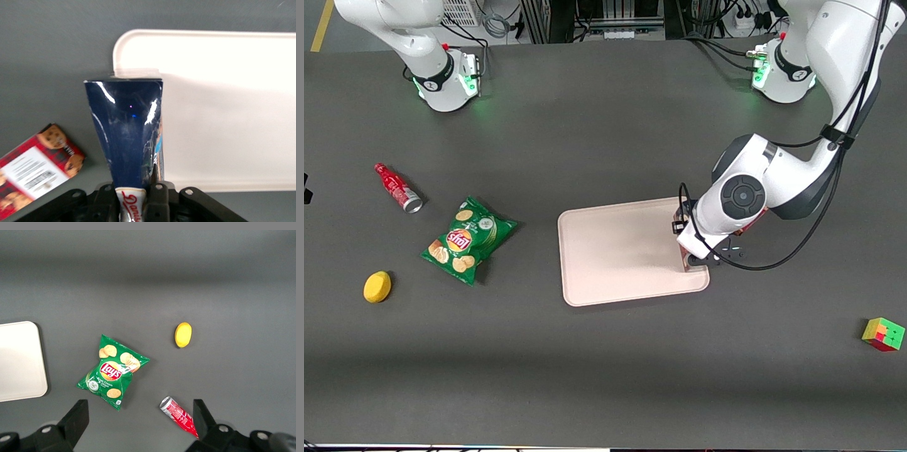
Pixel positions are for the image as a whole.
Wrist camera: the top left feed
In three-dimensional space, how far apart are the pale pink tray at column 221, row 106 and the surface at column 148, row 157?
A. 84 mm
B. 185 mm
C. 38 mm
B
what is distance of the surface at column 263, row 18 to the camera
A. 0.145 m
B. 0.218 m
B
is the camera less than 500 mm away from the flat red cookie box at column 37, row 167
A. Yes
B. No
A
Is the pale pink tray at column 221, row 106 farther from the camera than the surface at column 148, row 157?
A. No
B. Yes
B
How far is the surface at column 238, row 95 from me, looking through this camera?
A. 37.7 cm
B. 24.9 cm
B
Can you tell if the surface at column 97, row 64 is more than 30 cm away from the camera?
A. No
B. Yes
A
